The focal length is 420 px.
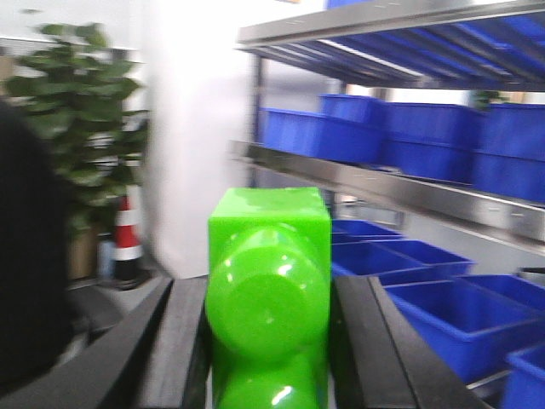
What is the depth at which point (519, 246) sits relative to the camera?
1.04 meters

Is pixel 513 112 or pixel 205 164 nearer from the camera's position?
pixel 513 112

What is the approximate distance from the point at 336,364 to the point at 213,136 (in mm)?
2020

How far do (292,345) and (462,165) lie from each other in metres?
1.94

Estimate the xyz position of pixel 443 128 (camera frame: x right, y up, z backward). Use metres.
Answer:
(0.766, 0.242, -1.780)

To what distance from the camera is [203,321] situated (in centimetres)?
9.3

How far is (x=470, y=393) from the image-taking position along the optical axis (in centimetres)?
7.3

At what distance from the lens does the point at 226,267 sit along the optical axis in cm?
8.9

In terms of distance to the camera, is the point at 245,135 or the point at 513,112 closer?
the point at 513,112

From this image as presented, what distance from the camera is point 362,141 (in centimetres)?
189.2

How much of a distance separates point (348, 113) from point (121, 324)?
1727mm

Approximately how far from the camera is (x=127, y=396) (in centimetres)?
7.4

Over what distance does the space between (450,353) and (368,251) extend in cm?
80.3

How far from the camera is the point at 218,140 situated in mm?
2095

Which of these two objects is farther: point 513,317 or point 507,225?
point 513,317

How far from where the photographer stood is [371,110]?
1922 millimetres

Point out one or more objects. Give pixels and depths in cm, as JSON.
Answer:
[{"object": "green block", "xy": [268, 273], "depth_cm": 8.5}]

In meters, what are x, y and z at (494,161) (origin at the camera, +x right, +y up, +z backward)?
(0.889, 0.092, -1.614)
